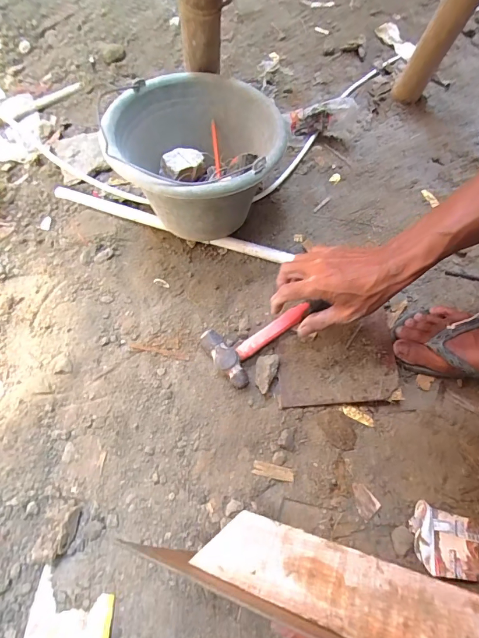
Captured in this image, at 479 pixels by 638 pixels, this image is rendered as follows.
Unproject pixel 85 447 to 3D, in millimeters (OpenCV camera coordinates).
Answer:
(-209, 175, 525)

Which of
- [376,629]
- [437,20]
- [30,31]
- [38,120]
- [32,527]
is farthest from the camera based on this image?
[30,31]

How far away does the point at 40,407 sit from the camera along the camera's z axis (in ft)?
1.802

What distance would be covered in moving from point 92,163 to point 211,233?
0.292 meters

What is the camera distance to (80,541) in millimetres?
471

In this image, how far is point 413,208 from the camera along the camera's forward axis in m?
0.661

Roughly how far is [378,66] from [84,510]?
0.995 m

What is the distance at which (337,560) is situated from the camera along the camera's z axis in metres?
0.296

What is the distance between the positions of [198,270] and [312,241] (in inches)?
7.94

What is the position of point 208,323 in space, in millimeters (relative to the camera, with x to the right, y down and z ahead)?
(-47, 6, 599)

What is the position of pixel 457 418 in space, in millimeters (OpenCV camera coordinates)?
(311, 142, 522)

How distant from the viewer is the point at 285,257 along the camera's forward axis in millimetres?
624

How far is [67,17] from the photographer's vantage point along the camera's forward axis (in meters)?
0.844

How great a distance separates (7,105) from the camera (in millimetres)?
775

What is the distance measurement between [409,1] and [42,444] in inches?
48.78

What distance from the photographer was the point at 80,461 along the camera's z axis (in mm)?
518

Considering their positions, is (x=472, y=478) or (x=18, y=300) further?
(x=18, y=300)

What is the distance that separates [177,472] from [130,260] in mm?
349

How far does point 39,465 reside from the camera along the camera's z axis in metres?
0.518

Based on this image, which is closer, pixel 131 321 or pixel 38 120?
pixel 131 321

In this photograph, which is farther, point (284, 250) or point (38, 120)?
point (38, 120)

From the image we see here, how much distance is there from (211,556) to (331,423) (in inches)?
9.88

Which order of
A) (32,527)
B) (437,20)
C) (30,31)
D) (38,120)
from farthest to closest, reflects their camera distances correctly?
1. (30,31)
2. (38,120)
3. (437,20)
4. (32,527)
